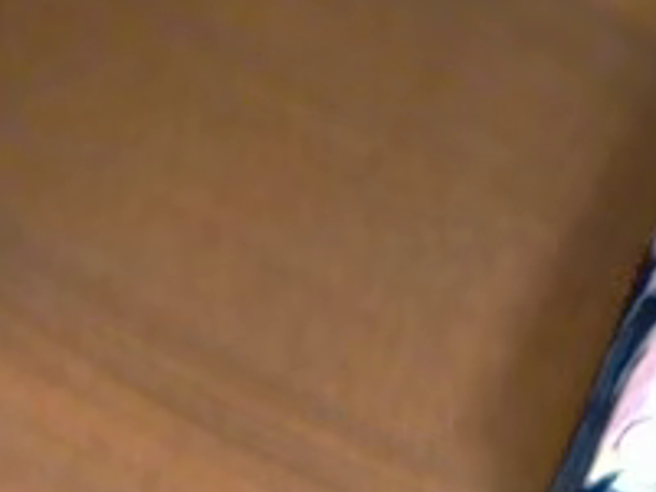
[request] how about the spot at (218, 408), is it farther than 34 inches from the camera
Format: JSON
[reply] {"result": false}
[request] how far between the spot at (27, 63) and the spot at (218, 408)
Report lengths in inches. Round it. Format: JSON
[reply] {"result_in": 7}
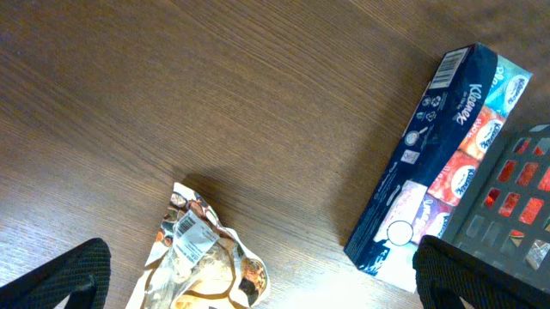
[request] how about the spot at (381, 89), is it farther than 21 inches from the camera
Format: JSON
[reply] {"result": false}
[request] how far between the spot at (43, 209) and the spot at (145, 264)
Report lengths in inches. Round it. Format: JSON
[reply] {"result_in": 5}
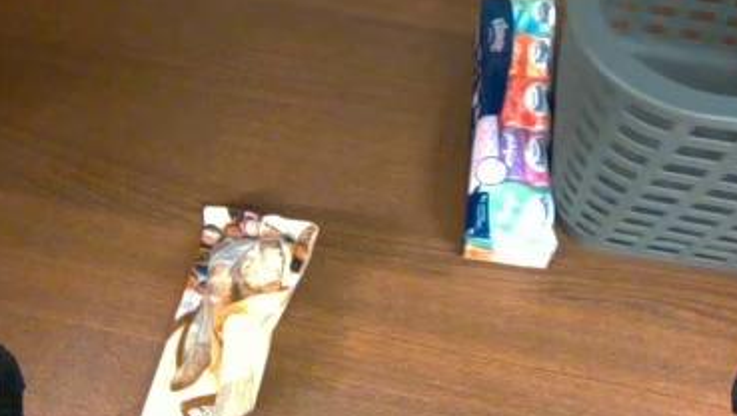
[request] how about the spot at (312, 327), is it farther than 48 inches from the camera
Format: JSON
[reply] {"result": false}
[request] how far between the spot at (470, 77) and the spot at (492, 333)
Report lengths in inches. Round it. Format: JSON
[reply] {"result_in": 10}
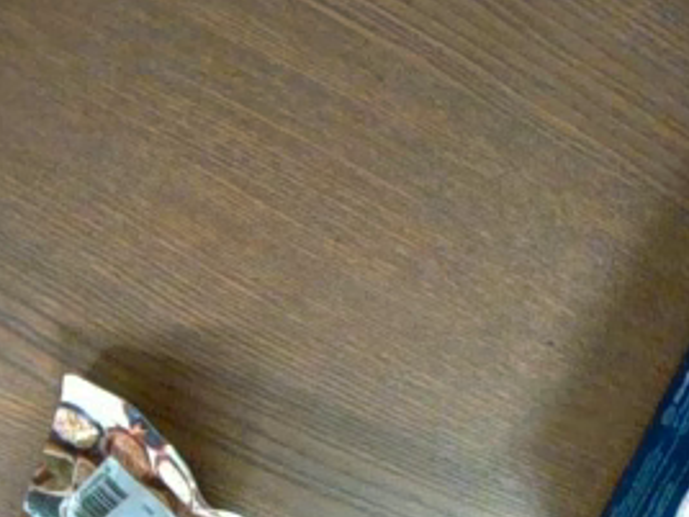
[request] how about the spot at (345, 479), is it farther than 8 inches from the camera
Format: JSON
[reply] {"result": true}
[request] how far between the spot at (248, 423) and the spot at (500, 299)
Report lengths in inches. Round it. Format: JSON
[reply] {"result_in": 4}
